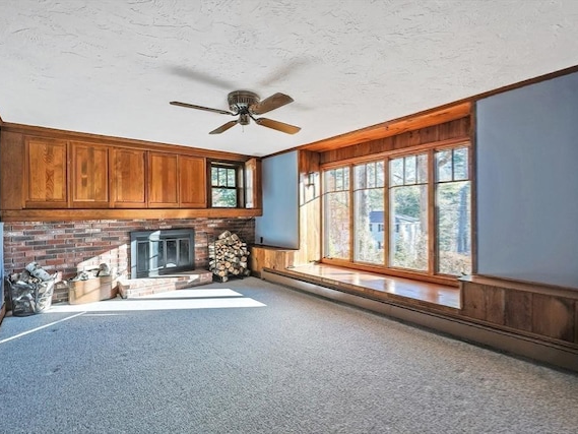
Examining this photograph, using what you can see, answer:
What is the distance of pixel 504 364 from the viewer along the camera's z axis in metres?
2.65

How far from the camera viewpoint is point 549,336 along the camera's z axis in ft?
8.65

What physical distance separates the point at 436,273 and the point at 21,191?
5314 mm

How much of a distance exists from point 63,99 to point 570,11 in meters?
4.02

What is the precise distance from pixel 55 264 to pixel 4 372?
236 centimetres

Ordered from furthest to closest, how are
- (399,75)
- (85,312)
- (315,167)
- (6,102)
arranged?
1. (315,167)
2. (85,312)
3. (6,102)
4. (399,75)

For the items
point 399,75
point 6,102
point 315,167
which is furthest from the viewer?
point 315,167

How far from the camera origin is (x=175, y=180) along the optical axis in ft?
17.7

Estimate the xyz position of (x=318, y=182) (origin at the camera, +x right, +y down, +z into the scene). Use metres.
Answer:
(0.52, -0.61, 5.80)

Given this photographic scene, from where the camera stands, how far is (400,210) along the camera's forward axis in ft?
15.0

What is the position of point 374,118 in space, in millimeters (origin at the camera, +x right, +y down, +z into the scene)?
(1032, -1191, 3946)

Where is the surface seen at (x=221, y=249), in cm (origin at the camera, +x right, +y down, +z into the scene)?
(-123, 60, 599)

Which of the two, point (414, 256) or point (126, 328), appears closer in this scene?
point (126, 328)

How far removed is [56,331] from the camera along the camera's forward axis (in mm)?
3461

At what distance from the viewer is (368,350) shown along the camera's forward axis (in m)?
2.94

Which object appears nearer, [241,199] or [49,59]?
[49,59]

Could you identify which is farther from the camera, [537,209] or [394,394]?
[537,209]

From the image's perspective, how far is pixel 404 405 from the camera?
2112 millimetres

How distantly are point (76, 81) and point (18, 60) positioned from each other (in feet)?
1.39

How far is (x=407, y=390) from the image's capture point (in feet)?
7.47

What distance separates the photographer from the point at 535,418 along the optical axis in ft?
6.45

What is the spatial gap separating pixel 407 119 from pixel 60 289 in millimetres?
5159

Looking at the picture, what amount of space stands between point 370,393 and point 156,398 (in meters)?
1.45
